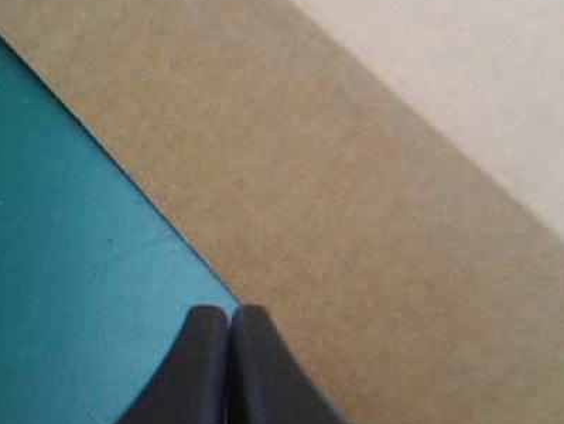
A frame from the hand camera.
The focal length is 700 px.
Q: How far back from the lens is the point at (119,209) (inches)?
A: It's about 11.2 inches away.
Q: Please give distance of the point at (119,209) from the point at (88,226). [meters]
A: roughly 0.014 meters
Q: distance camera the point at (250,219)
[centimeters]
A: Around 27.5 centimeters.
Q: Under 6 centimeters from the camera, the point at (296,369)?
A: no
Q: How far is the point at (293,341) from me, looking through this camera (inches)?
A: 10.4 inches, roughly.
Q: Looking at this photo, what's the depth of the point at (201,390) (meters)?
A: Roughly 0.090 meters from the viewpoint.
